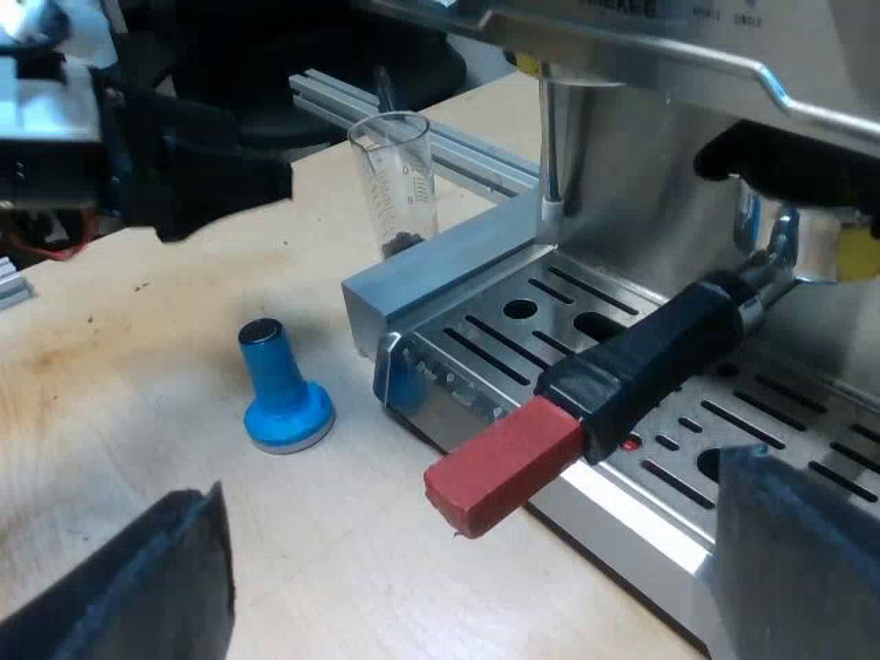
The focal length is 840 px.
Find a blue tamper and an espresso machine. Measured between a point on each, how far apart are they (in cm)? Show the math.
Blue tamper: at (292, 413), depth ≈ 47.0 cm
Espresso machine: at (649, 292), depth ≈ 45.8 cm
Difference in the image plane ≈ 20.8 cm
Depth difference = 47.0 − 45.8 = 1.2 cm
Distance = √(difference in the image plane² + depth difference²) = √(20.8² + 1.2²) = 20.8 cm
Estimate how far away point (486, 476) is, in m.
0.237
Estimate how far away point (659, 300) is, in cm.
45.3
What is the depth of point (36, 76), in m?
0.401
